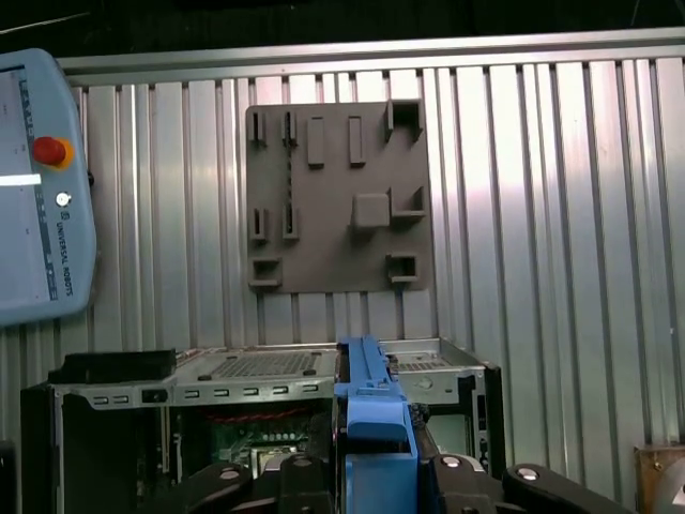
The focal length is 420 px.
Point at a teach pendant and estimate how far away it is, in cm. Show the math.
Pixel: (43, 183)
Opposite edges: (48, 54), (48, 318)
Span in the image = 318 − 54 = 264 px
Actual span ≈ 28.8 cm
Distance from the camera = focal length × actual span / span in the image = 420 × 28.8 / 264 = 45.8 cm
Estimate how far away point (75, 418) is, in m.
0.337
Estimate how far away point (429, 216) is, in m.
0.492
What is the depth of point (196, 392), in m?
0.312
